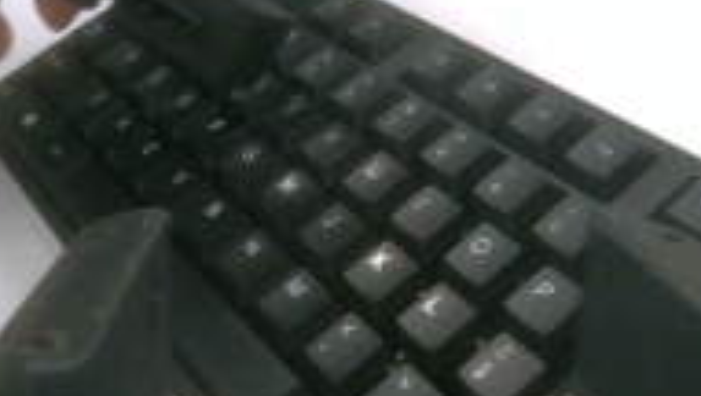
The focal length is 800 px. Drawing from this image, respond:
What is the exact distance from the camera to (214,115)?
24.0 cm

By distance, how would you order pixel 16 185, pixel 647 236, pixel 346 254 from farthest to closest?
pixel 16 185, pixel 346 254, pixel 647 236

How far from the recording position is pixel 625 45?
0.832ft

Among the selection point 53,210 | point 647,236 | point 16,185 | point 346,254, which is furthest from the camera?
point 16,185

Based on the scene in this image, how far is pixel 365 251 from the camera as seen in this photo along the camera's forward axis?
0.646 feet

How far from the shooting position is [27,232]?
0.253m

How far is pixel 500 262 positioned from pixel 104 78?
16.1 cm

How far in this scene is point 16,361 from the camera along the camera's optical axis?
2.59 inches

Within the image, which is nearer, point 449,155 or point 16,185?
point 449,155

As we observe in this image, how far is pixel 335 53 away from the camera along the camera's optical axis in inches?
9.66

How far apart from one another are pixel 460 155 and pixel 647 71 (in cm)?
7.7

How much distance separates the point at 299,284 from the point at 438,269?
3.3 cm

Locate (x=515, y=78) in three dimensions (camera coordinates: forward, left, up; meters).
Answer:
(0.219, -0.044, 0.032)

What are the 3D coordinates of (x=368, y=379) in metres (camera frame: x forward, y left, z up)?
(0.173, -0.004, -0.039)

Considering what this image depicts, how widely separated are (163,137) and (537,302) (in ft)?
0.418

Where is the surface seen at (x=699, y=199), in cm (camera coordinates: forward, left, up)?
(18.0, -7.7, -0.1)

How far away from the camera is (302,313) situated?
185 millimetres

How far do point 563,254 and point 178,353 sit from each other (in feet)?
0.305

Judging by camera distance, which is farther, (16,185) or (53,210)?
(16,185)

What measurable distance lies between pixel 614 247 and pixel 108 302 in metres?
0.055

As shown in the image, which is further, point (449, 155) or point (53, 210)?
point (53, 210)

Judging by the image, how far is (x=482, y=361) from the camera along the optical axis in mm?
166

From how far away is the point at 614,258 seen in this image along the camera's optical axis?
9.1 cm
